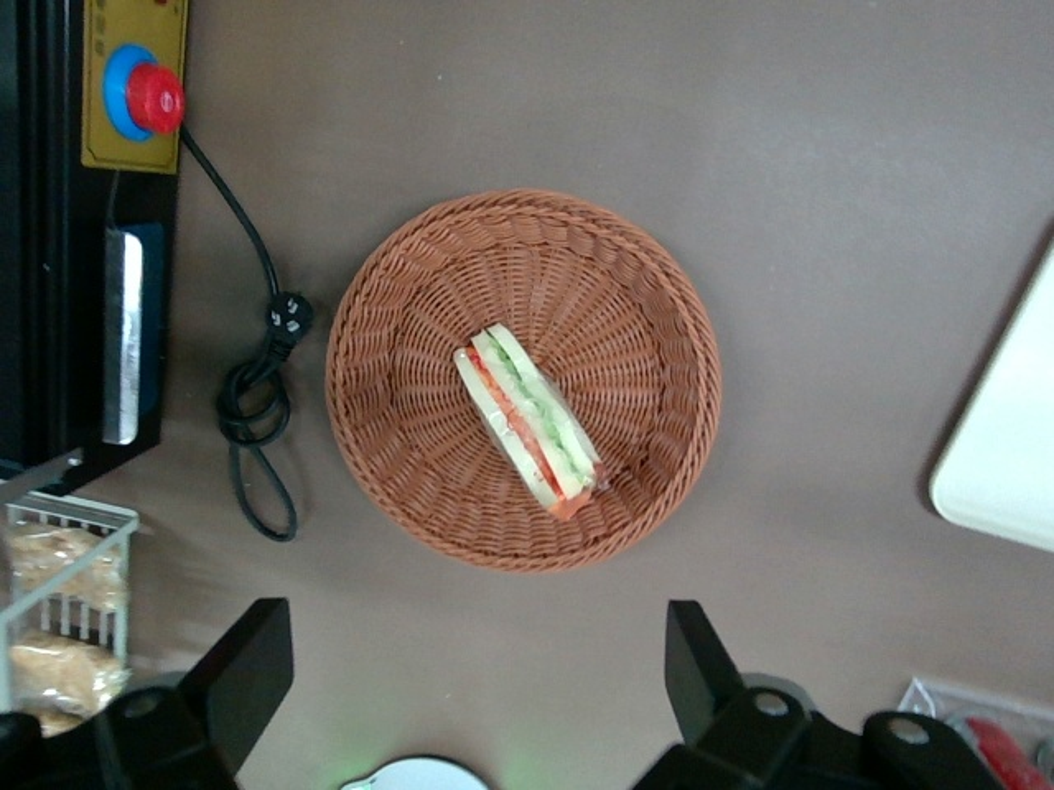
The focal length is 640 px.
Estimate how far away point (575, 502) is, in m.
0.415
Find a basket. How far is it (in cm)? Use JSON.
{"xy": [387, 280], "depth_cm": 46.7}
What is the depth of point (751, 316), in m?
0.497
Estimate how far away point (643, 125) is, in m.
0.463
